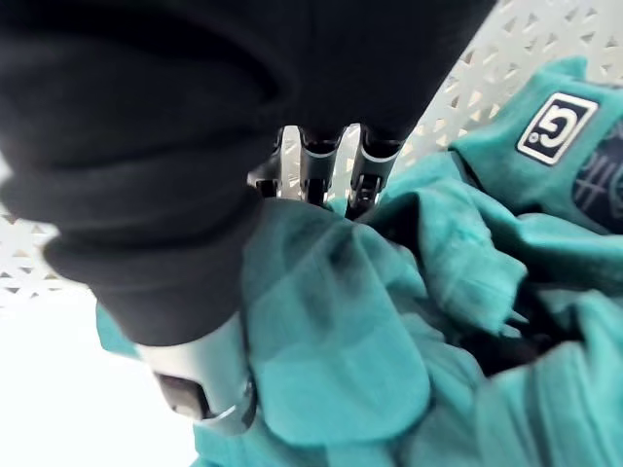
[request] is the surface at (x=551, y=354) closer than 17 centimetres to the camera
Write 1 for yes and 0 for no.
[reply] 1
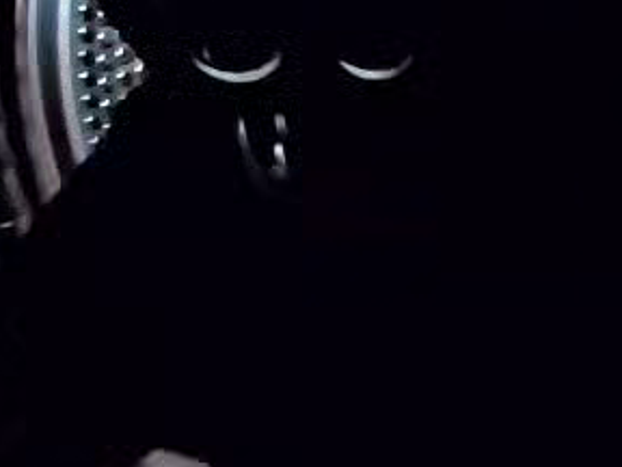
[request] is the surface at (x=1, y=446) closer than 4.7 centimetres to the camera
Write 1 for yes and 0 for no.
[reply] 0
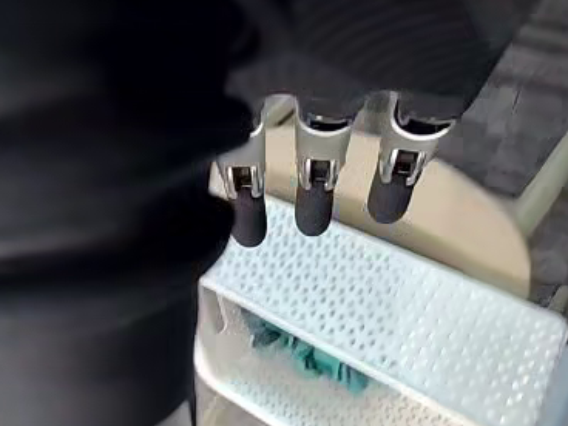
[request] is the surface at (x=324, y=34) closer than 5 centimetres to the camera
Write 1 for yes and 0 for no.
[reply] 0
